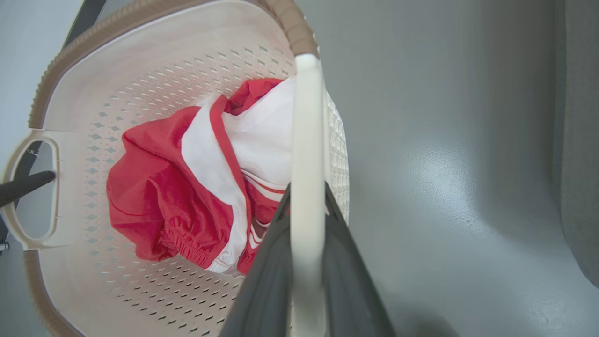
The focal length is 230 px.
**What's the z-distance of the spot at pixel (352,69) from the camera? Reply in plain English.**
Approximately 296 millimetres.

**Which is the more faraway one, the spot at pixel (208,182) or the spot at pixel (477,142)? Reply in plain English.**
Farther: the spot at pixel (477,142)

**Range to the spot at pixel (91,149)? Reply in plain English.**
Approximately 253 millimetres.

**The spot at pixel (146,273) — depth? Reply in plain English.**
Depth: 248 millimetres.

